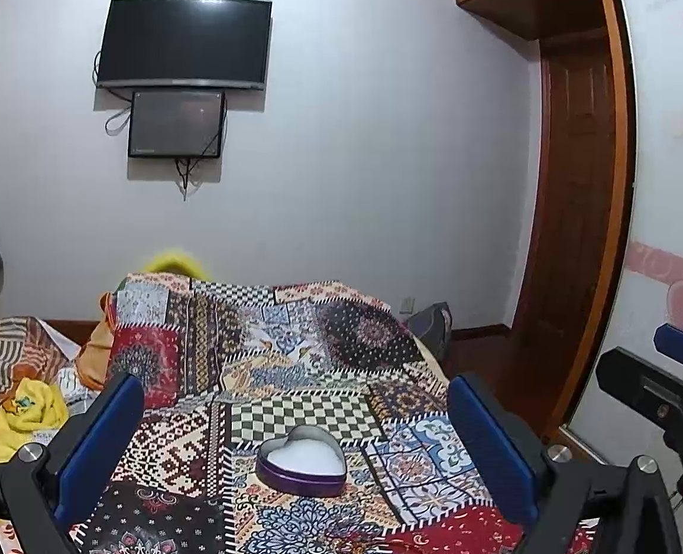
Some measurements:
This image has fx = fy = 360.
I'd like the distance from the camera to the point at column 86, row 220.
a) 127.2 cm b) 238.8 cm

a

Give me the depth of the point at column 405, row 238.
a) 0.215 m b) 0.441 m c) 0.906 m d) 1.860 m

d

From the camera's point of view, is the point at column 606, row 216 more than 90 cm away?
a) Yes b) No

a

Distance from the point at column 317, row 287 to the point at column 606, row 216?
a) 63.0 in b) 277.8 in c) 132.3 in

a

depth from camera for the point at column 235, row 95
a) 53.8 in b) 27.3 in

a

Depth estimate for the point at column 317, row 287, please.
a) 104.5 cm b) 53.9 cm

a

